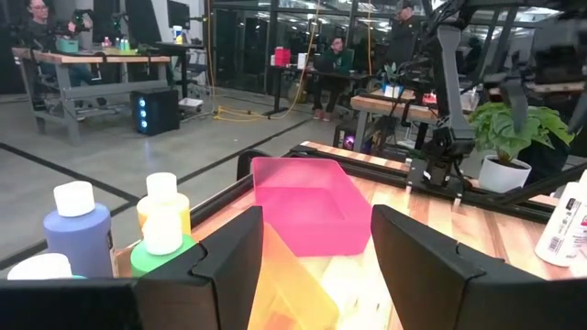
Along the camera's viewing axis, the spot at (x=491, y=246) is 525 millimeters out.
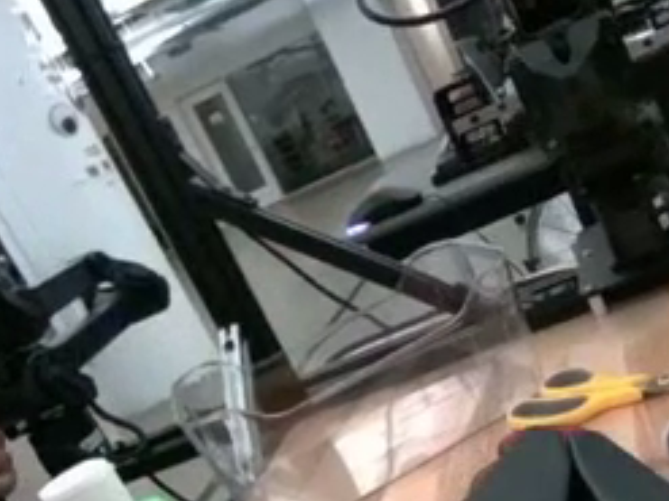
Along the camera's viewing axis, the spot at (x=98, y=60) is 799 millimeters out.
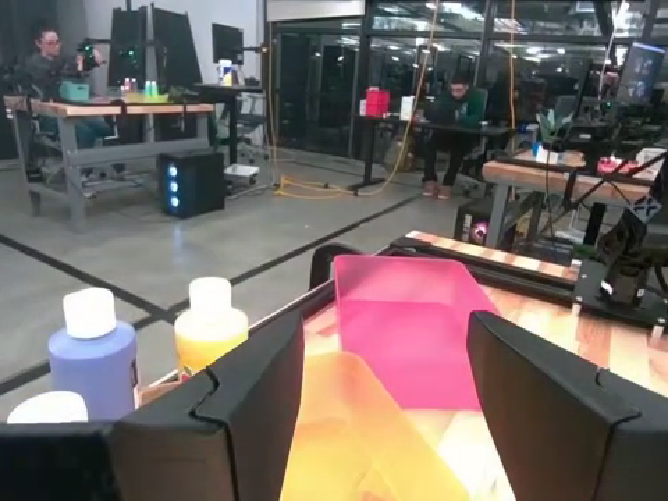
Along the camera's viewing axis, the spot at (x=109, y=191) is 4235 millimeters out.
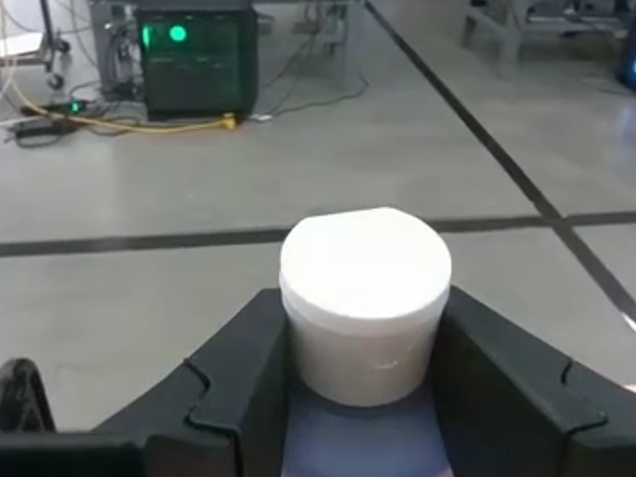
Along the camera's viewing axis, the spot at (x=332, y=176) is 2285 millimeters out.
